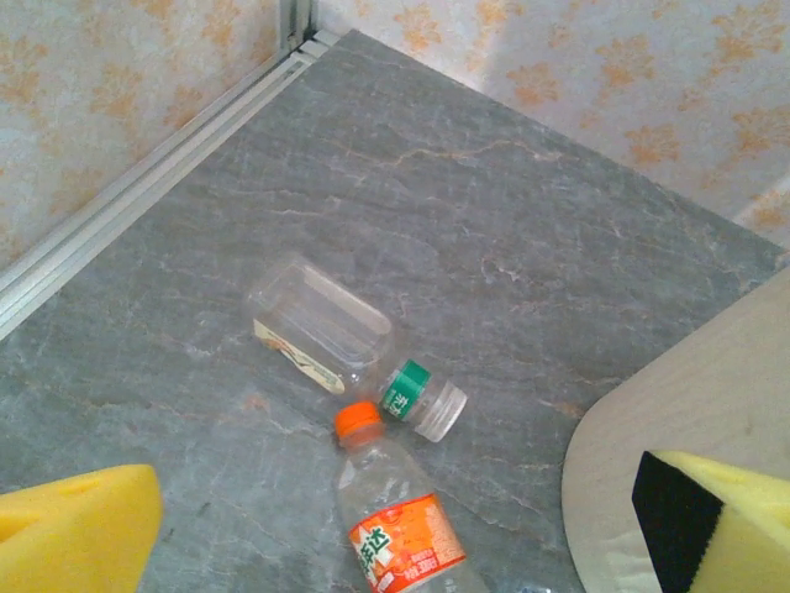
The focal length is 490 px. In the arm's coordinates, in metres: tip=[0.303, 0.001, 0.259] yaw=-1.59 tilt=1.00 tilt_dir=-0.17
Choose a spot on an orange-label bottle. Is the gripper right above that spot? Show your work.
Orange-label bottle: pixel (404, 544)
Spot straight below the gripper: (309, 550)
Offset right in the image ≈ 0.048 m
Offset up in the image ≈ 0.001 m
Image right, in the arm's axes = (cos(yaw), sin(yaw)) = (cos(-1.59), sin(-1.59)) = (-0.019, -1.000)
Image up, in the arm's axes = (-sin(yaw), cos(yaw)) = (1.000, -0.019)
Move = offset right · image right + offset up · image up = 0.048 · (-0.019, -1.000) + 0.001 · (1.000, -0.019) = (0.000, -0.048) m
Target = tip + move = (0.303, 0.001) + (0.000, -0.048) = (0.303, -0.047) m
Distance to move = √(0.000² + (-0.048)²) = 0.048 m
Lined up (within 0.02 m)? 0.048 ≥ 0.02, so no
